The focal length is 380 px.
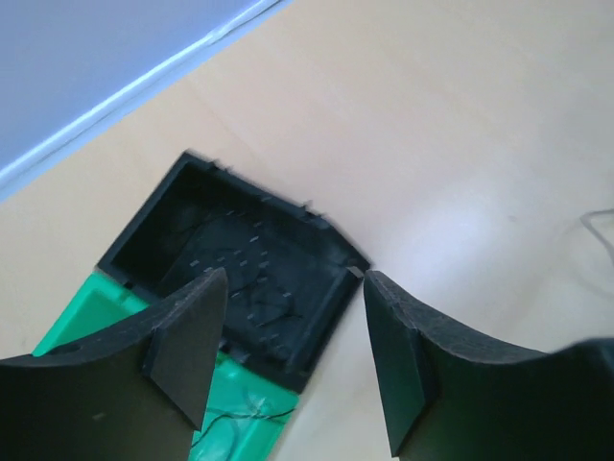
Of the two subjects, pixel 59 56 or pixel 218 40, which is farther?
pixel 218 40

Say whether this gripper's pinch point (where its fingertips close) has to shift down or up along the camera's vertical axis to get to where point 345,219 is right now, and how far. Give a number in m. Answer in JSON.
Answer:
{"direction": "up", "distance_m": 0.032}

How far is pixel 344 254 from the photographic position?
302mm

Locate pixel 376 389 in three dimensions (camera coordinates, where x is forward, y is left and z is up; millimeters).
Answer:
(312, -56, -128)

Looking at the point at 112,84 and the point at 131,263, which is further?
the point at 112,84

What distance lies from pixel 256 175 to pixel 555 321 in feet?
1.001

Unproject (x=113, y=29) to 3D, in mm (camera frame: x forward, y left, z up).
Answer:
(389, 206, 216)

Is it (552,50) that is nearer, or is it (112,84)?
(552,50)

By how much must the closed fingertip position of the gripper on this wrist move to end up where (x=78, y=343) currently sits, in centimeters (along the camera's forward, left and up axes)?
(-7.1, 4.3, -0.6)

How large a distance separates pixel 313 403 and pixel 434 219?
0.198m

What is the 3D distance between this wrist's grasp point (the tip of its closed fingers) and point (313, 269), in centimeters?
19.8

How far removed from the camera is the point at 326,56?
0.431 meters

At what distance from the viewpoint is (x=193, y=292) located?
0.378ft

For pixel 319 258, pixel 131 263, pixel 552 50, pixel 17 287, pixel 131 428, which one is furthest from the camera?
pixel 552 50

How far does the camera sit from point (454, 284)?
1.093ft

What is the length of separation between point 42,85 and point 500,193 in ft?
1.558

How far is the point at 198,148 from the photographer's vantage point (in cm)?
40.7

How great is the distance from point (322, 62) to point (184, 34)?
0.171 metres

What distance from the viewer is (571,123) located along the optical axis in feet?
1.221

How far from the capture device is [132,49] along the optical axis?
418mm

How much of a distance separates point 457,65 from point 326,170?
19.0cm

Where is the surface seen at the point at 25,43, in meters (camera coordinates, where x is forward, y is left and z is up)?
(0.348, 0.266, 0.180)

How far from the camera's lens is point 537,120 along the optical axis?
377mm

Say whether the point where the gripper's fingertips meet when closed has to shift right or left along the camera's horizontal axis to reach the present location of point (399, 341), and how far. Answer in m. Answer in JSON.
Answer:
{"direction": "right", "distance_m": 0.028}

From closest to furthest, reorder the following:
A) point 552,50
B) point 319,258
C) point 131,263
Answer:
point 131,263, point 319,258, point 552,50

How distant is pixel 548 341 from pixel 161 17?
0.501 metres

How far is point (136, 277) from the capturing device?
29.2cm
